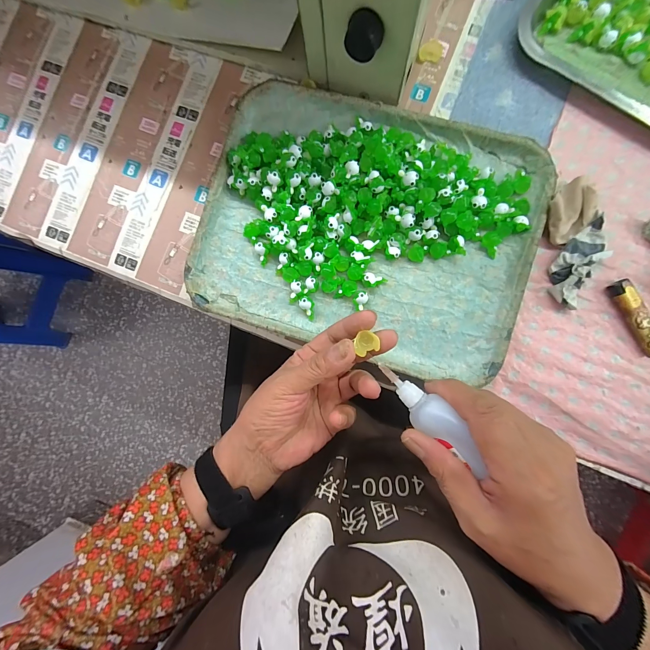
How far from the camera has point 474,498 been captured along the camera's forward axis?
0.192 meters

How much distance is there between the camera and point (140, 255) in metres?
0.354

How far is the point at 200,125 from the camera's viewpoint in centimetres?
35.4

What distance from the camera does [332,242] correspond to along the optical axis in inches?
12.16

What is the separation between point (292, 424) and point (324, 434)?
3.9 cm

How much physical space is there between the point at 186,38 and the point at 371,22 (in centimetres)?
25.0

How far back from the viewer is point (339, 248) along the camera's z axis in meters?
0.322

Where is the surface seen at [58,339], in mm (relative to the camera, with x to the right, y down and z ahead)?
(-1042, 56, 1163)

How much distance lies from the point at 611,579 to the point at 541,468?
0.099 meters

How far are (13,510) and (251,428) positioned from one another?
1.689m

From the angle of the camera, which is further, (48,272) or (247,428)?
(48,272)

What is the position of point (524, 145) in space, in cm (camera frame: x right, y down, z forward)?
(20.1, -18.1, 30.0)

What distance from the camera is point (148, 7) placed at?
13.94 inches

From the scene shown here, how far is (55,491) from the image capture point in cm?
118.3

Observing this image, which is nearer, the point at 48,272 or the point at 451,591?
the point at 451,591

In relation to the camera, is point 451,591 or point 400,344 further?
point 400,344

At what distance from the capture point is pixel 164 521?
231mm

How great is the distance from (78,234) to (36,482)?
1424 millimetres

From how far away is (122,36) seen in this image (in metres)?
0.370

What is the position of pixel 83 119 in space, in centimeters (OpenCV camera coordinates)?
(-29.9, -25.4, 36.8)

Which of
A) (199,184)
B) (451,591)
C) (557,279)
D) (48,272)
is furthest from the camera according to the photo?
(48,272)

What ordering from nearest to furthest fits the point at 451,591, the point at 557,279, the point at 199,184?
1. the point at 451,591
2. the point at 557,279
3. the point at 199,184
